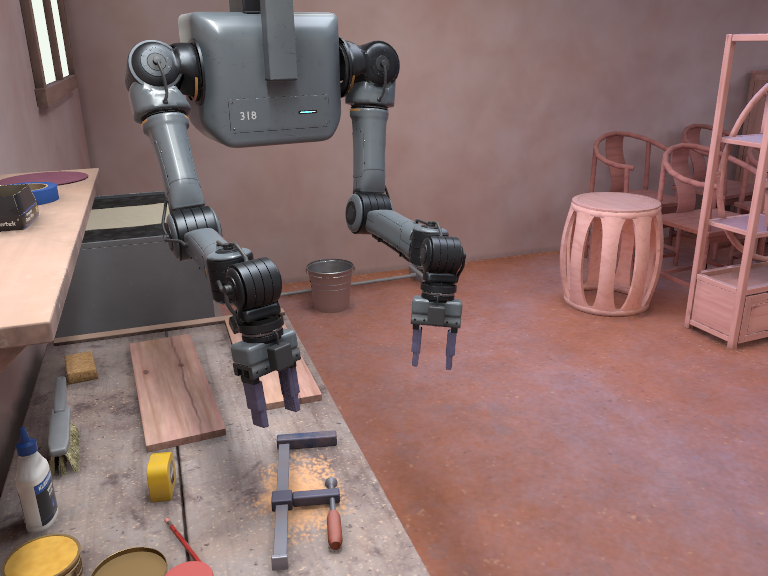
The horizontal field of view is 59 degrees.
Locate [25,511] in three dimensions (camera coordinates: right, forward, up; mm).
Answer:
(-561, 1067, -350)

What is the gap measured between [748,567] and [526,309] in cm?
210.8

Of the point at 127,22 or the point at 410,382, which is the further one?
the point at 127,22

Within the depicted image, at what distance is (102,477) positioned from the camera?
1.22 metres

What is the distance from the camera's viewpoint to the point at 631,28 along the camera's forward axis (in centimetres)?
472.3

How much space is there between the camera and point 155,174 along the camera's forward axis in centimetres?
401.8

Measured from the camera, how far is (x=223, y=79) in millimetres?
1393

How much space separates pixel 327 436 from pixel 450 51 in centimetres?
358.9

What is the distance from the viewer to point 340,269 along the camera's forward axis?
412.4cm

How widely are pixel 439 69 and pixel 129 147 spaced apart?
6.455 feet

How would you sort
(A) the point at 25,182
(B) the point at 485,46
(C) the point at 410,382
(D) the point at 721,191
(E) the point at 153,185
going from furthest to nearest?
(B) the point at 485,46 > (E) the point at 153,185 > (D) the point at 721,191 > (C) the point at 410,382 > (A) the point at 25,182

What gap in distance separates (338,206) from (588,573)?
9.628ft

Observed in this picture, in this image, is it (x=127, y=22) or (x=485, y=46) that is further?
(x=485, y=46)

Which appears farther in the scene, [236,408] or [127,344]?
[127,344]

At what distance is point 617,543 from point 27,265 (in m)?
1.92

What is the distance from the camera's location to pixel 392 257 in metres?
4.69

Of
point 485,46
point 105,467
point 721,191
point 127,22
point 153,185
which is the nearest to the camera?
point 105,467

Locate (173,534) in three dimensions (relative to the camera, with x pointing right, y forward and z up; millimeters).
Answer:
(-333, 1078, -390)

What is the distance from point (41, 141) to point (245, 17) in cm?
121.1

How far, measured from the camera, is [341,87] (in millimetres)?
1556

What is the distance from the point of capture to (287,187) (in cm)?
429.8

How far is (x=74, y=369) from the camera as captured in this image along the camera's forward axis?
1.57m

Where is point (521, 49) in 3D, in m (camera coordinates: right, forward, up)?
(0.910, 4.511, 1.578)
